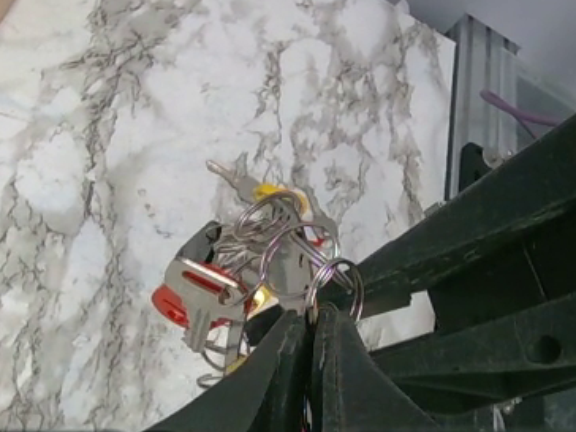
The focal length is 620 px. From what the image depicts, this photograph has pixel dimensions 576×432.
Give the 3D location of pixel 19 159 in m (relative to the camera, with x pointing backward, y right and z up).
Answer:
(-0.447, -0.184, 0.039)

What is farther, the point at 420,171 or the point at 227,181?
the point at 420,171

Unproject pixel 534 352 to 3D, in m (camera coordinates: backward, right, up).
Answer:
(-0.158, 0.065, -0.036)

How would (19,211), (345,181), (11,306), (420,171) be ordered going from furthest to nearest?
(420,171)
(345,181)
(19,211)
(11,306)

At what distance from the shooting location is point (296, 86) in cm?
59.9

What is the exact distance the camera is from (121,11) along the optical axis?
0.545 meters

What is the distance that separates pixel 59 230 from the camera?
43.6 cm

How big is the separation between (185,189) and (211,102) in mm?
92

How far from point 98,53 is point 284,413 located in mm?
480

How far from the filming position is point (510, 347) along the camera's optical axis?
6.29 inches

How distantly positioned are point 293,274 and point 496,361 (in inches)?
2.33

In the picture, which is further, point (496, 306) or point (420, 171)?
point (420, 171)

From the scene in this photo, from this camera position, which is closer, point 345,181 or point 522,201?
point 522,201

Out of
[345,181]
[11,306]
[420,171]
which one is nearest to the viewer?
[11,306]

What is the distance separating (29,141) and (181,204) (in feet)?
0.372

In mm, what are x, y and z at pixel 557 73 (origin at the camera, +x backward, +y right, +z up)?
(-813, 363, 192)

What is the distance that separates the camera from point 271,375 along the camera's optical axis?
9.9 centimetres

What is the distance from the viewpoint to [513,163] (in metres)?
0.168

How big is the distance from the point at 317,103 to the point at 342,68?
0.207 ft

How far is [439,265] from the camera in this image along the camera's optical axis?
17.6cm

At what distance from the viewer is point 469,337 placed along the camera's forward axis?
0.164 metres

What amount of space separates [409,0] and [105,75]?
1.410 feet

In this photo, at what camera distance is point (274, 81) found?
1.929 feet
